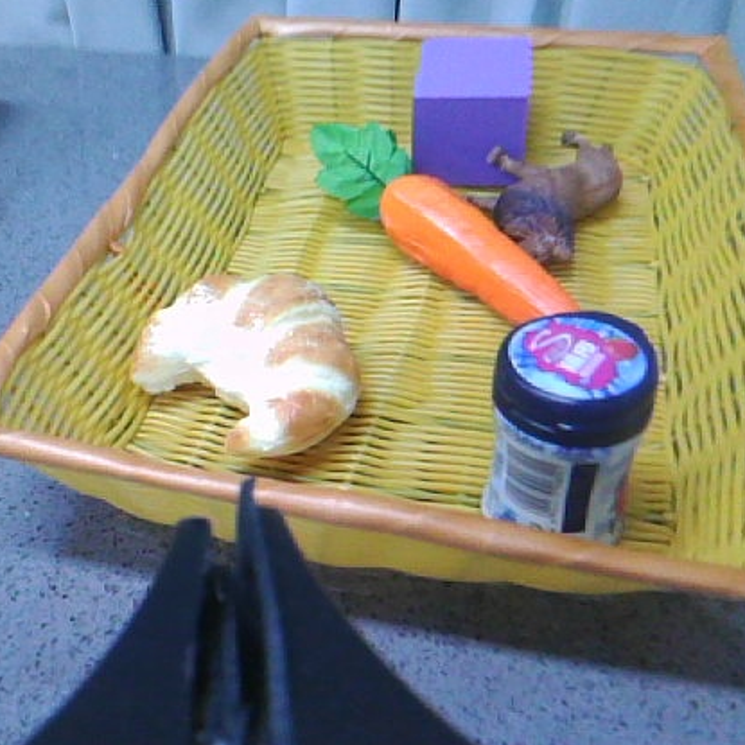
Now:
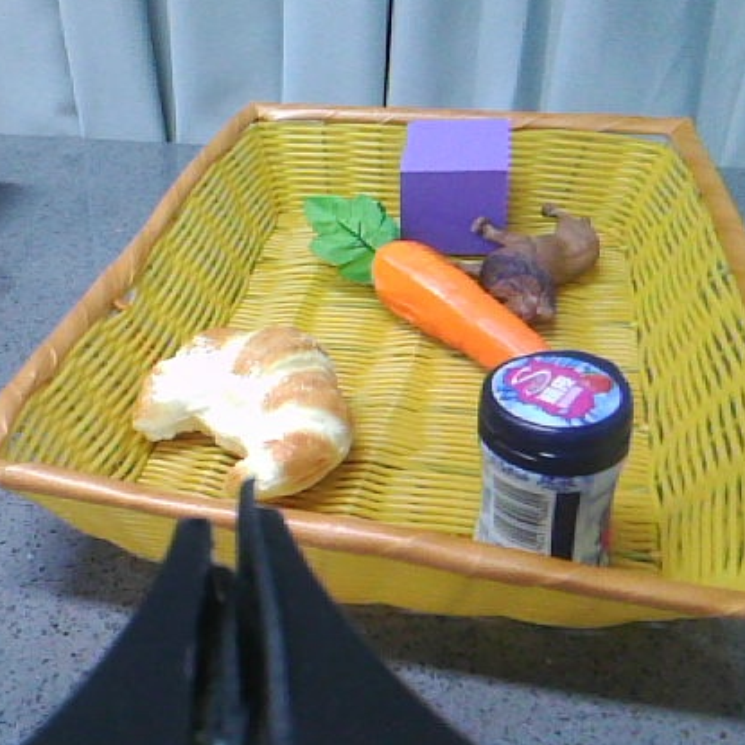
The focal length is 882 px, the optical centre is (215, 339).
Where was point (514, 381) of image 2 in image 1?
[533, 346]
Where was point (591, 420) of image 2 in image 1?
[613, 392]
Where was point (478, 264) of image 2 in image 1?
[493, 198]
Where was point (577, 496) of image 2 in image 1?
[594, 467]
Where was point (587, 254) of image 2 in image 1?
[609, 187]
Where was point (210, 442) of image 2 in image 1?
[211, 394]
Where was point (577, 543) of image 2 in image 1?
[590, 512]
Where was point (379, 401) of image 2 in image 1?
[386, 348]
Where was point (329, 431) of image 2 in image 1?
[335, 389]
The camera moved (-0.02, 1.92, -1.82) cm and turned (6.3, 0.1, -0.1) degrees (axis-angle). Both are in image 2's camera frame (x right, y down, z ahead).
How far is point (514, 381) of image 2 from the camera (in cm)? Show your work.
Same point in image 1: (533, 346)
Lens distortion: small
With the camera's turn undone = (533, 346) rotated by (-6.3, -0.1, 0.1) degrees = (533, 444)
Shift in y = 444 - 381 = 63 px
Pixels from centre = 444 - 339 = 105 px
Depth = (focal length * move down - pixels from centre * move ahead) / shift = (882 * 1.92 - 105 * (-1.82)) / 63 = (1693.44 - (-191.1)) / 63 = 1884.54 / 63 = 29.9 cm
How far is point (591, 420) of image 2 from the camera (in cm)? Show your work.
Same point in image 1: (613, 392)
Lens distortion: small
With the camera's turn undone = (613, 392) rotated by (-6.3, -0.1, 0.1) degrees = (616, 491)
Shift in y = 491 - 420 = 71 px
Pixels from centre = 491 - 339 = 152 px
Depth = (focal length * move down - pixels from centre * move ahead) / shift = (882 * 1.92 - 152 * (-1.82)) / 71 = (1693.44 - (-276.64)) / 71 = 1970.08 / 71 = 27.7 cm
